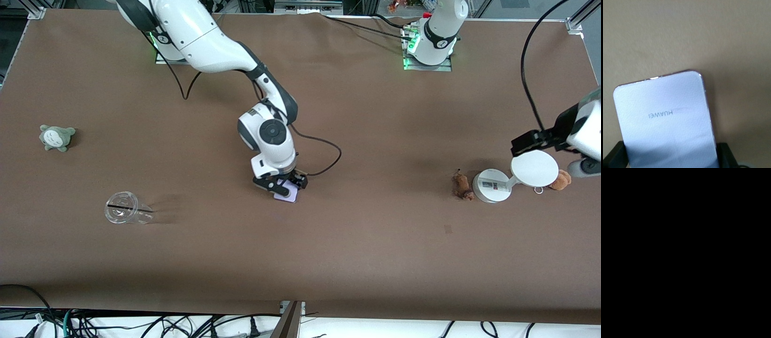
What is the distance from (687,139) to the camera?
0.138 metres

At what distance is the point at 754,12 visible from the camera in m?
0.137

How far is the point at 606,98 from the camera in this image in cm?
15.7

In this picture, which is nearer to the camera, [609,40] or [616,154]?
[616,154]

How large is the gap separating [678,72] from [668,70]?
1.4cm

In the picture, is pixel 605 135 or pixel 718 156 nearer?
pixel 718 156

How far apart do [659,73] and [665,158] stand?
0.240 ft

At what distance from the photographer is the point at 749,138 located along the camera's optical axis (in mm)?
144

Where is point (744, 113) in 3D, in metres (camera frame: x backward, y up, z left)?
(-0.143, -0.025, -0.049)

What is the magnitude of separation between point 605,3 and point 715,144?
157mm

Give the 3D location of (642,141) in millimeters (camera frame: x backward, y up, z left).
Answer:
(-140, -49, 38)

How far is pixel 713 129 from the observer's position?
147 mm

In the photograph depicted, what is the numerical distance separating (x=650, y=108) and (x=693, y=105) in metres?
0.036

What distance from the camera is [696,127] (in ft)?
0.446

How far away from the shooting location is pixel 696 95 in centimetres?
13.2

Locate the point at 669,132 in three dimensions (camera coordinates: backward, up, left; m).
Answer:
(-0.139, -0.041, 0.015)

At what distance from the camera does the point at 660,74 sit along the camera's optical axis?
0.150 meters

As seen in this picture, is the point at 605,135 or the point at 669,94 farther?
the point at 605,135

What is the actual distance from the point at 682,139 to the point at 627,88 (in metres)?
0.062

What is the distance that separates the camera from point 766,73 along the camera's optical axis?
0.139 m

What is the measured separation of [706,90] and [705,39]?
44 mm
